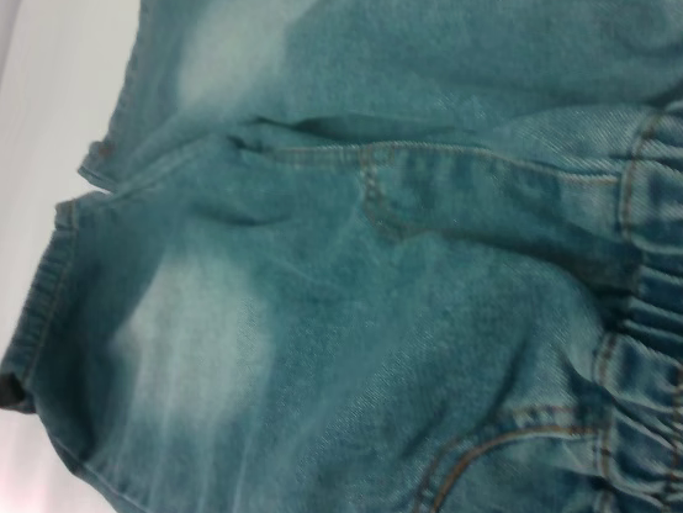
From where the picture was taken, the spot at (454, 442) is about 0.266 m away.
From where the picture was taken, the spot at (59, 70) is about 0.731 m away.
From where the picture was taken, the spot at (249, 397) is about 0.371 m away.
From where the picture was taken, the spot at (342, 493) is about 0.303 m away.
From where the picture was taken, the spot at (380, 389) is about 0.299 m away.
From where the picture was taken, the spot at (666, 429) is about 0.211 m away.
